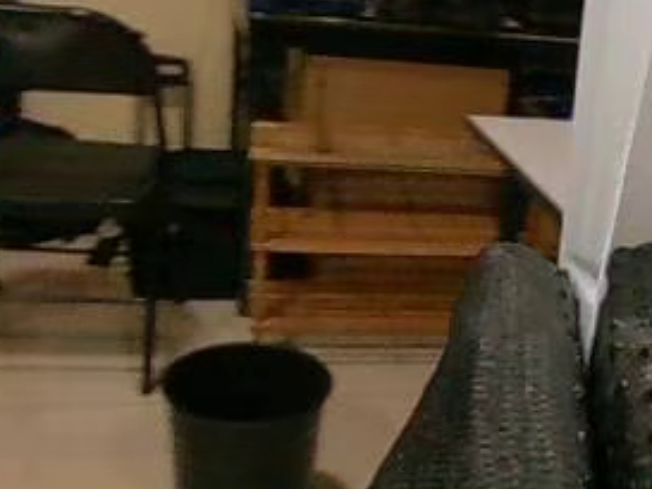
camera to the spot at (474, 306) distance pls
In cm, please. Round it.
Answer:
Roughly 8 cm from the viewpoint.
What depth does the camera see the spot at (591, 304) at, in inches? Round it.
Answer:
The spot at (591, 304) sits about 3 in away.
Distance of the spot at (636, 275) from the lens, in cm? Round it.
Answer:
It's about 9 cm away.
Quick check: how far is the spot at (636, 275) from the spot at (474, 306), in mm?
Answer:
Roughly 16 mm.
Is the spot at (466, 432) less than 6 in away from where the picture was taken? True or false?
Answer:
true
